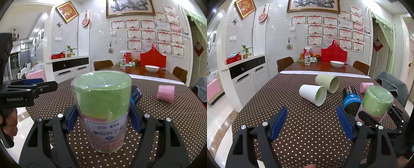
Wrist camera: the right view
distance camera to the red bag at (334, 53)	44.9 in
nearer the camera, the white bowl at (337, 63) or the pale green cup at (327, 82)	the pale green cup
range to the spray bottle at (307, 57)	35.1 in
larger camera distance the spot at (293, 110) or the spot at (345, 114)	the spot at (293, 110)
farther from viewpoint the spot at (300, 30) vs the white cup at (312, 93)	the spot at (300, 30)
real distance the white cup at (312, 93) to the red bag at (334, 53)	42.0 in
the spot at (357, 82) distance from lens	19.1 in
